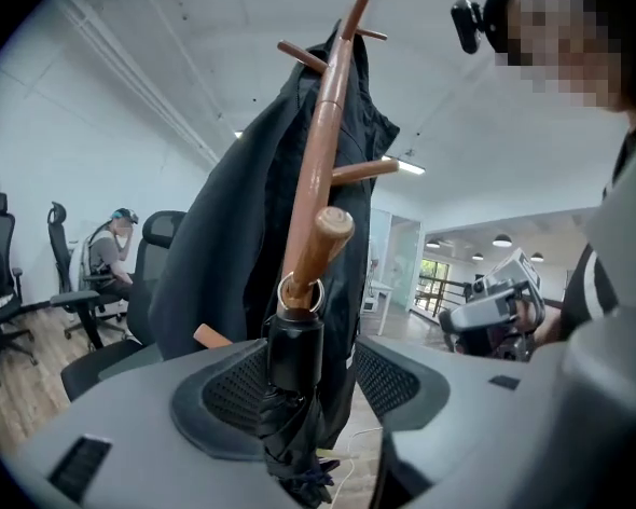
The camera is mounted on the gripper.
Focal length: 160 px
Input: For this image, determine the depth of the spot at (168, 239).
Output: Its depth is about 578 mm.
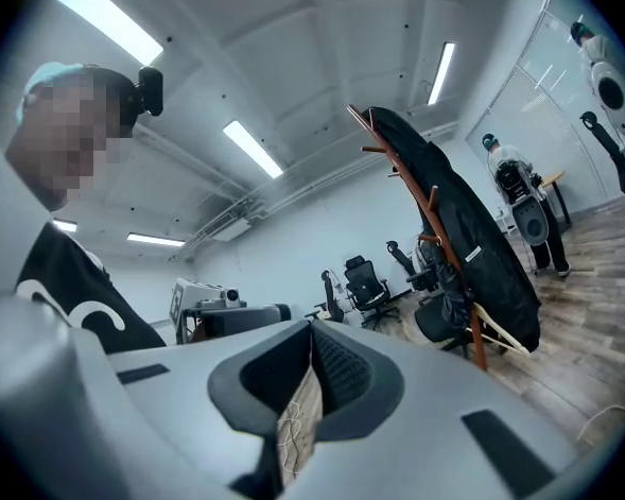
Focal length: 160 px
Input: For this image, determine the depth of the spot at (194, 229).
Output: Its depth is about 3649 mm.
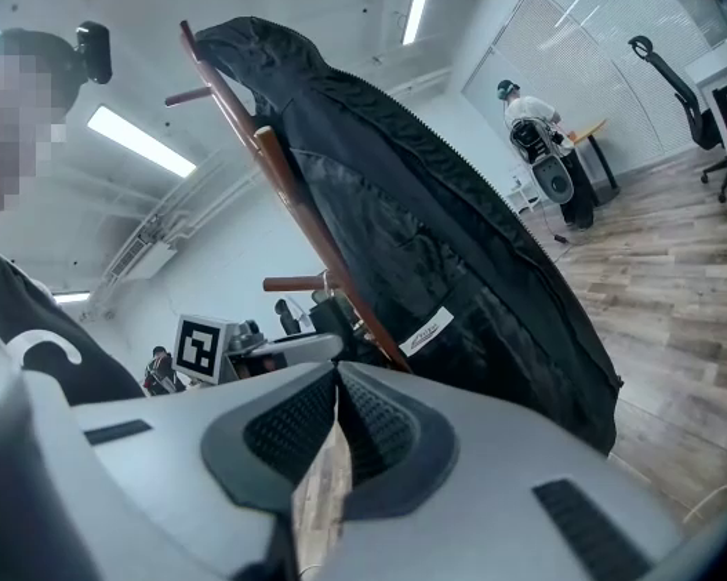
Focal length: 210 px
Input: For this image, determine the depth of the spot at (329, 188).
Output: Its depth is about 184 mm.
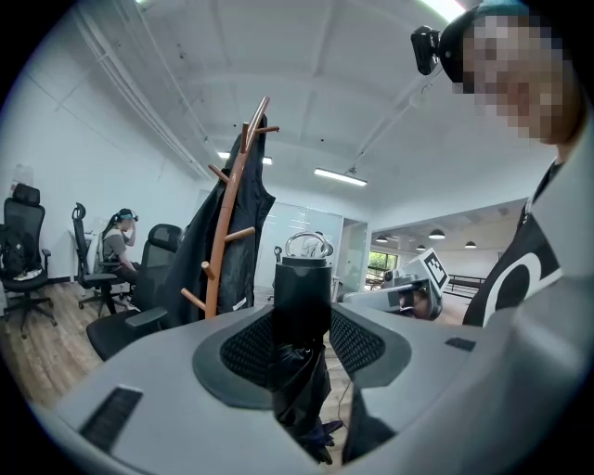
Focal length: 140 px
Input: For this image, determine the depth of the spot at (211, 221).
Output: Its depth is about 381 mm.
